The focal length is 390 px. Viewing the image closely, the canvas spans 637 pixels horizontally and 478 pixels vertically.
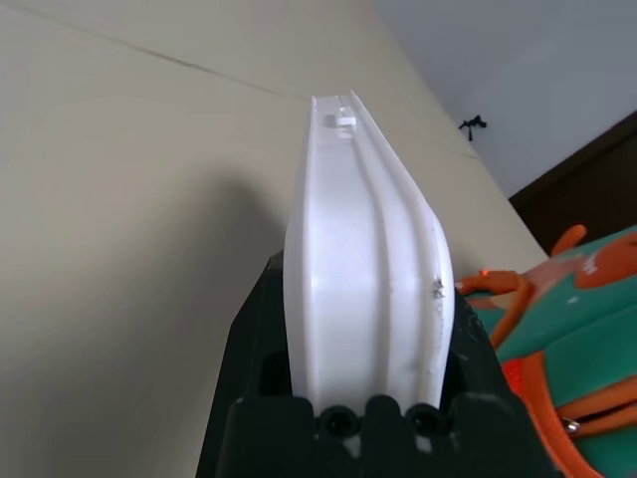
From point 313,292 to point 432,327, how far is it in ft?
0.07

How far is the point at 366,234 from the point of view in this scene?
7.6cm

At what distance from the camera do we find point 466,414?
0.201 ft

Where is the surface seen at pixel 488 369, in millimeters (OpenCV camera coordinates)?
(32, 24, 73)

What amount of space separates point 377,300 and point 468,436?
2.5cm

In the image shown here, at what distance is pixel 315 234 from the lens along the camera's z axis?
0.07 meters

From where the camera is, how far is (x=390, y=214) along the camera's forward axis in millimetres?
78

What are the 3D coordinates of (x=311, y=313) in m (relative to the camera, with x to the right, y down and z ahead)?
(-0.001, 0.013, 0.071)

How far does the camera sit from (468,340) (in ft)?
0.26

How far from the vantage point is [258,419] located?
61 mm

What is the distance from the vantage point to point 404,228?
0.08 m

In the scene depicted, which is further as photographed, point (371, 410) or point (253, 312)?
point (253, 312)

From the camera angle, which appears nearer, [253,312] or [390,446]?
[390,446]

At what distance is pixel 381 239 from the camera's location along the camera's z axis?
0.245ft

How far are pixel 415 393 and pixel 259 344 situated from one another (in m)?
0.03

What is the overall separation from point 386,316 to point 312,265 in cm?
1.6

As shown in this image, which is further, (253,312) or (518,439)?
(253,312)

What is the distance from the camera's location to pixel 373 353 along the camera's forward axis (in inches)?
2.77

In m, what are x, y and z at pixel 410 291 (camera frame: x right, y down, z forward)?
(0.016, 0.009, 0.070)
